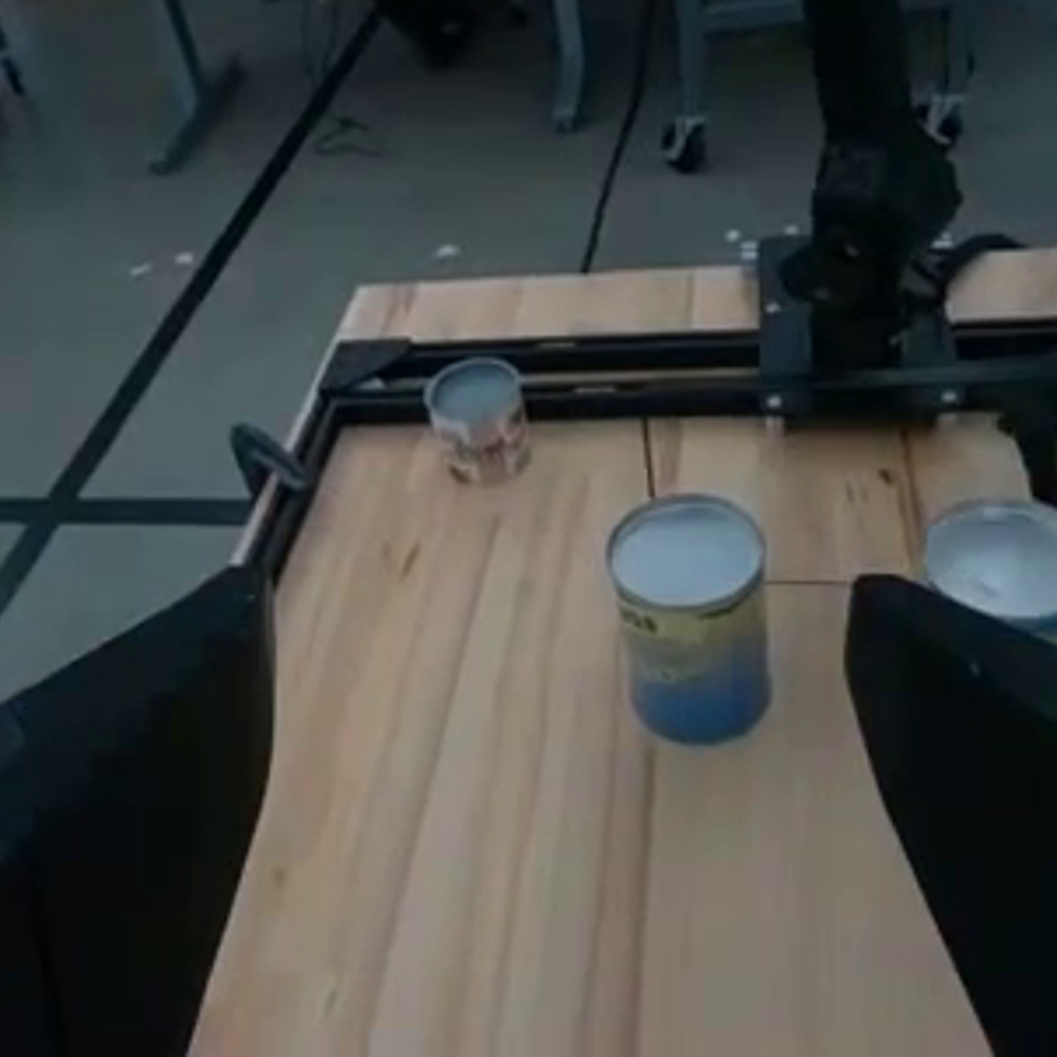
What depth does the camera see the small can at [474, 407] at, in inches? Maybe 29.6in.
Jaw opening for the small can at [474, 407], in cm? Maybe 5.8cm.
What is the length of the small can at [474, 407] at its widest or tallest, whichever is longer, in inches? around 3.2in
